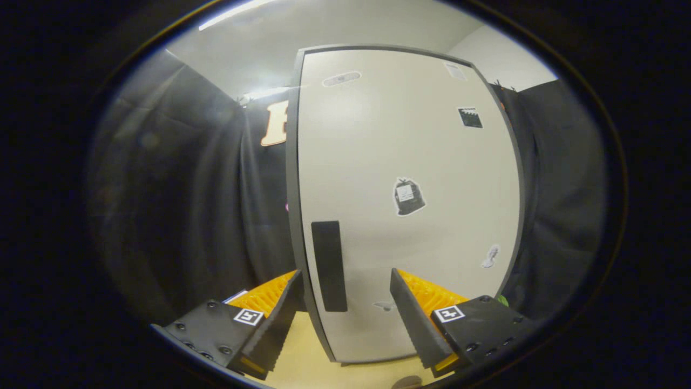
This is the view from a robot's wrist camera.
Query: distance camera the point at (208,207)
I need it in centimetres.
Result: The depth is 56.3 cm.
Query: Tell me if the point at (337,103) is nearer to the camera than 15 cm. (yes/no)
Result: No
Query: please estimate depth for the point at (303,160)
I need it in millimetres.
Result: Somewhere near 212 mm.
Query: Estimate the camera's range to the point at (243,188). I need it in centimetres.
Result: I'd say 70.3 cm.
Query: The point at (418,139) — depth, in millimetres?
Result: 202 mm, roughly.
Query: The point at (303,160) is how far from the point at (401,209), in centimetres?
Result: I'd say 14.0 cm.
